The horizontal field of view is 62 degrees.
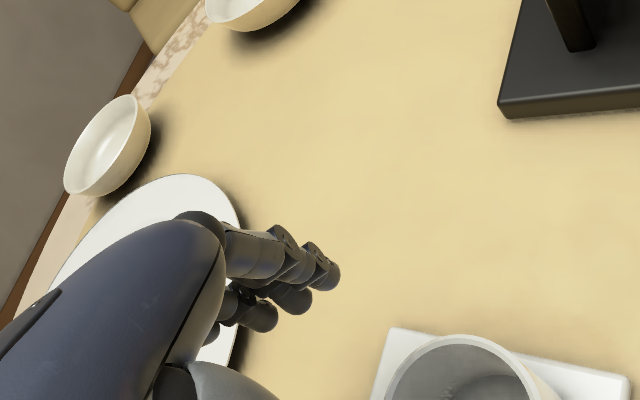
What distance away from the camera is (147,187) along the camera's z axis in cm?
57.5

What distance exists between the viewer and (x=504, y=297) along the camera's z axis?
0.292 metres

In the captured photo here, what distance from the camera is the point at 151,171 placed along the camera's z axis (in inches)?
24.50

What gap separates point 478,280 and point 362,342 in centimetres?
8.3

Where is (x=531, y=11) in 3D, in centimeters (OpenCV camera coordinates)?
(13.9, -12.4, 34.9)

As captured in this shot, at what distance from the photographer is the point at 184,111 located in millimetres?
642

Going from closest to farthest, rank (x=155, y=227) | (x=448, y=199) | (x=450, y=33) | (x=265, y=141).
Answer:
(x=155, y=227) < (x=448, y=199) < (x=450, y=33) < (x=265, y=141)

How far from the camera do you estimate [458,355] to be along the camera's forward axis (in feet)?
0.785

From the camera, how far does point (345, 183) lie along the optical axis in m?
0.411

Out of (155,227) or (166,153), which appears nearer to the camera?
(155,227)

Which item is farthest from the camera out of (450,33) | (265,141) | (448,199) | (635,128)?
(265,141)

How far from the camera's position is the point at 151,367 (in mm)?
92

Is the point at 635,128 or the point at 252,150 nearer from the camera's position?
the point at 635,128

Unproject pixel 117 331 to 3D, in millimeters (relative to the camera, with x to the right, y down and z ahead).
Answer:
(-35, 23, 92)

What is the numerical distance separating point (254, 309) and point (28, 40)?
282.8cm

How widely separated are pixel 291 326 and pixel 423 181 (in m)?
0.138

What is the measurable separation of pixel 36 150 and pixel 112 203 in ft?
7.406

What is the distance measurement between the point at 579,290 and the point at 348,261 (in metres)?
0.152

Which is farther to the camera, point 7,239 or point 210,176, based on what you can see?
point 7,239

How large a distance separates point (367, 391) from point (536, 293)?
11.4cm

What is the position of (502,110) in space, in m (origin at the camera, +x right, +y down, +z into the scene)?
(0.115, -0.057, 0.335)

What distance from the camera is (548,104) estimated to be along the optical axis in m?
0.314

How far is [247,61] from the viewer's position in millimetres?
602
